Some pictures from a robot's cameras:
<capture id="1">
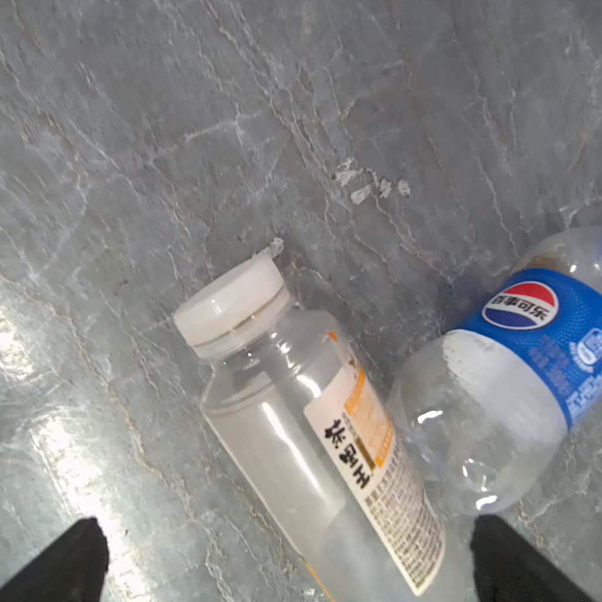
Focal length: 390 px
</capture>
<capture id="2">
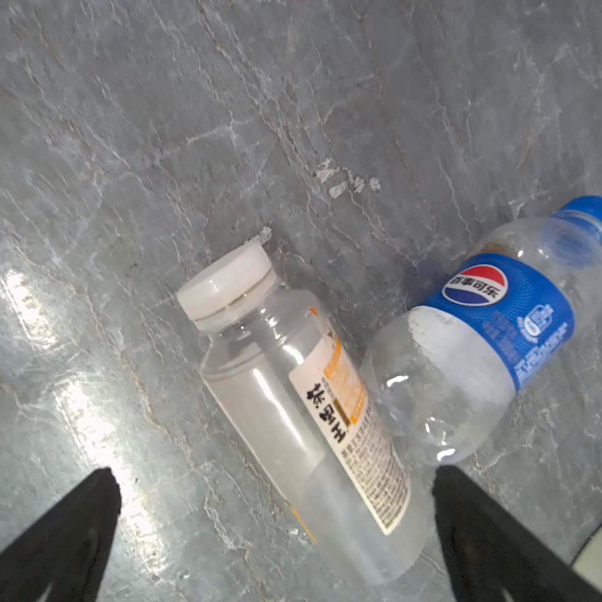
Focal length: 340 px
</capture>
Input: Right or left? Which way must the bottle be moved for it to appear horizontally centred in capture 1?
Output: Left
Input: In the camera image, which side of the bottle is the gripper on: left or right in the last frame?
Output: Left
